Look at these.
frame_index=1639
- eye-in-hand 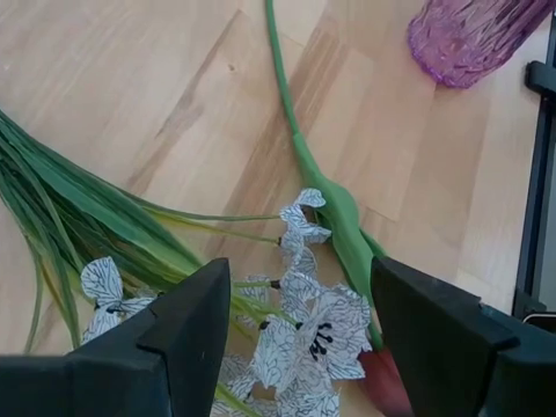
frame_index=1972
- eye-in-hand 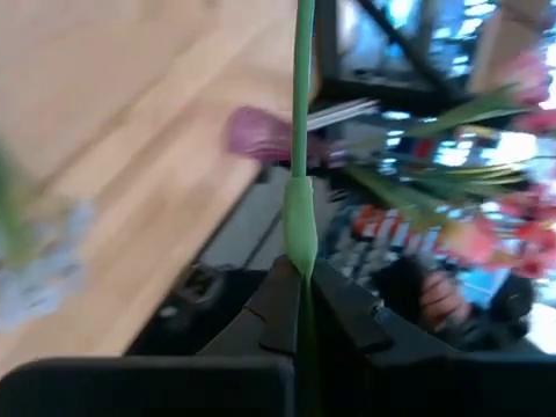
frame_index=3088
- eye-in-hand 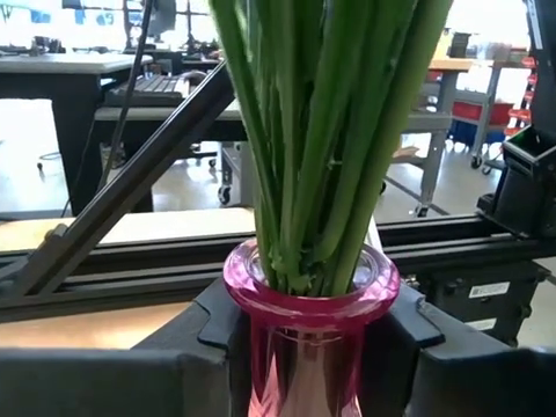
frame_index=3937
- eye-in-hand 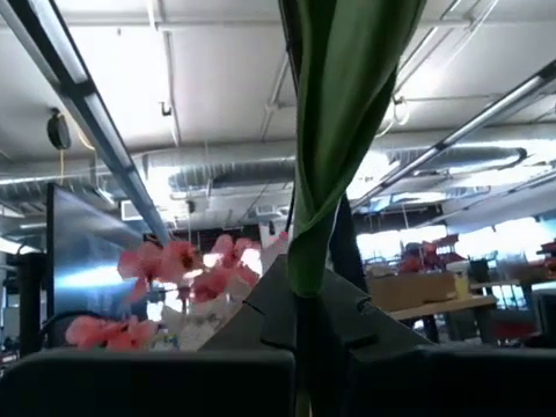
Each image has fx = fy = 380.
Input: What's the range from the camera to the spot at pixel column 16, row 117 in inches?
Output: 131.1
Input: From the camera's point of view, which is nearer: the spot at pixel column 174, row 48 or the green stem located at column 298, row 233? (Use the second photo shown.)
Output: green stem located at column 298, row 233
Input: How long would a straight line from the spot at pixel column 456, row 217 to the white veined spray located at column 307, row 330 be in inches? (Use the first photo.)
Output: 5.8
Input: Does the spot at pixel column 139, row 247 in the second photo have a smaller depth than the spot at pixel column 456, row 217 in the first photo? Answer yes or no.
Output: no
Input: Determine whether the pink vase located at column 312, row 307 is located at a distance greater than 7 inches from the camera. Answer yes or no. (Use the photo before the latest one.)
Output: no
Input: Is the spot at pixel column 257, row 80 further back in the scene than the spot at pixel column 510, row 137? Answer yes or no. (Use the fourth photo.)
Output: no
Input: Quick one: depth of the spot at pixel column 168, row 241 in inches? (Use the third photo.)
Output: 13.4
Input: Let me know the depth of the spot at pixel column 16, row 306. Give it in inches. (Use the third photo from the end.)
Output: 12.3
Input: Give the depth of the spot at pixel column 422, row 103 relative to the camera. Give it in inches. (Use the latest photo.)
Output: 153.2
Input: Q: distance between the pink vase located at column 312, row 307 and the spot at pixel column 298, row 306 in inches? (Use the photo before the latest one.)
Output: 0.1
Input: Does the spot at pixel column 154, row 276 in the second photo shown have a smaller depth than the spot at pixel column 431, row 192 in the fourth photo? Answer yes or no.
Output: yes
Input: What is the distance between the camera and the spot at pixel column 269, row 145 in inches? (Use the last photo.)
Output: 168.5
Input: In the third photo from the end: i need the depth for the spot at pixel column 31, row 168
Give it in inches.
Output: 11.4
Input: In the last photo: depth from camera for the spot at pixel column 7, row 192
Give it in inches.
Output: 156.4
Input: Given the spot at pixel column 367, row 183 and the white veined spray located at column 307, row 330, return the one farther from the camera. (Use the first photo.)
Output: spot at pixel column 367, row 183
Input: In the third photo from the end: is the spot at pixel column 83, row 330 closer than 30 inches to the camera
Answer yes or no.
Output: yes
